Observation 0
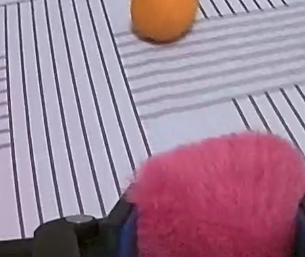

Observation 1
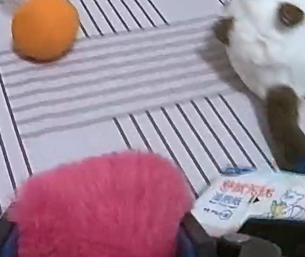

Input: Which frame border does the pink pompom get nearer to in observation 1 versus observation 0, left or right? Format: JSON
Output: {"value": "left"}
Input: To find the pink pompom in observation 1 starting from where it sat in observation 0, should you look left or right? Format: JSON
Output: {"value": "left"}
